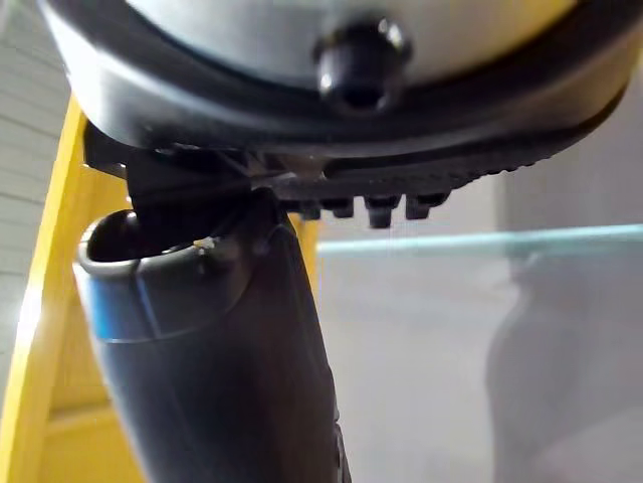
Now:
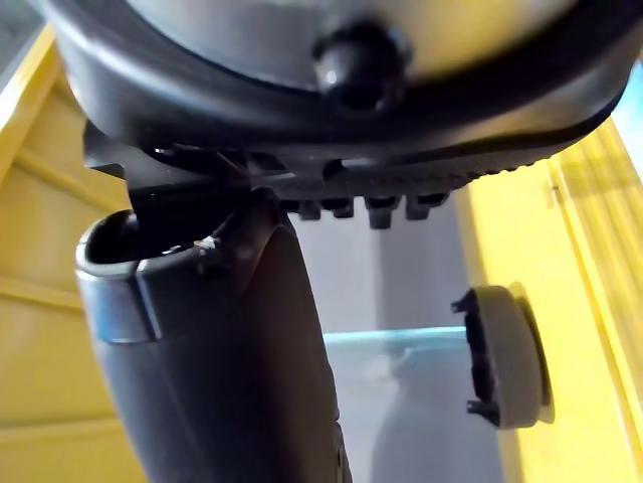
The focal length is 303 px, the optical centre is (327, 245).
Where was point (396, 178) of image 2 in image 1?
on the gripper
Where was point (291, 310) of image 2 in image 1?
on the gripper
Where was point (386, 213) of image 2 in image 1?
on the gripper
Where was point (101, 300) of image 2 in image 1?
on the gripper
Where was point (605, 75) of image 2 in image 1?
on the gripper
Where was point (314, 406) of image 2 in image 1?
on the gripper
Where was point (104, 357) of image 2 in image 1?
on the gripper
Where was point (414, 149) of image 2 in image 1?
on the gripper
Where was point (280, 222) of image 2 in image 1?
on the gripper
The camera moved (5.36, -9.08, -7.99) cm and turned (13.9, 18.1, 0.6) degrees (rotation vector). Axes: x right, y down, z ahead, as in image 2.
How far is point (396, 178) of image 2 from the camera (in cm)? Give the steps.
Same point in image 1: it moves with the camera, so can't triangulate
Depth by eye ≈ 7.5 cm
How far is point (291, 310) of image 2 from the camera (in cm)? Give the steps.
Same point in image 1: it moves with the camera, so can't triangulate
Depth by eye ≈ 7.7 cm
